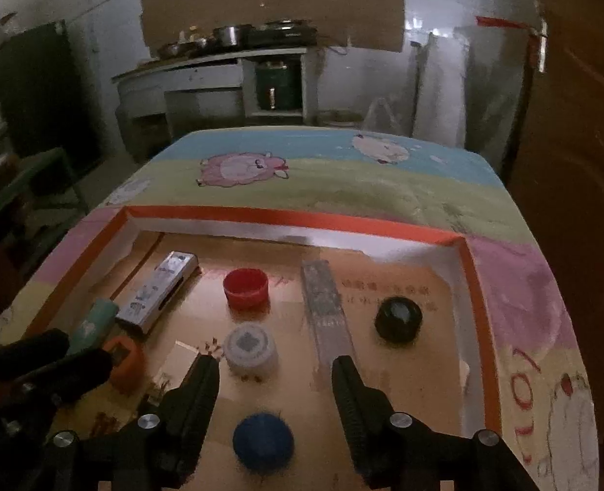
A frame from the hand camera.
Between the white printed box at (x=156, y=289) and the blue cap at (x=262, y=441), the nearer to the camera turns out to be the blue cap.
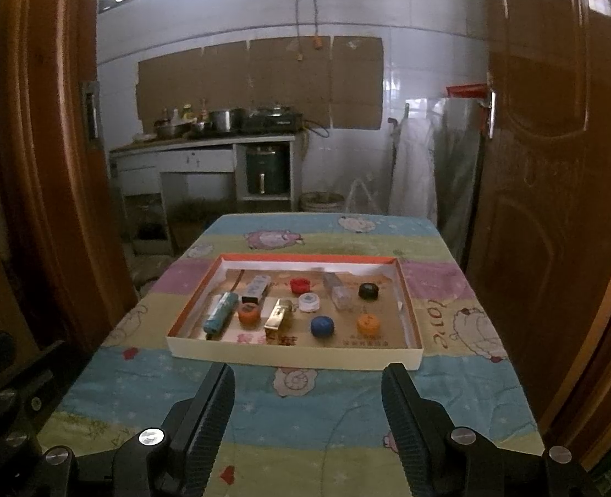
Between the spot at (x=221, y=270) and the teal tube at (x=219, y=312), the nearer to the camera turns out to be the teal tube at (x=219, y=312).
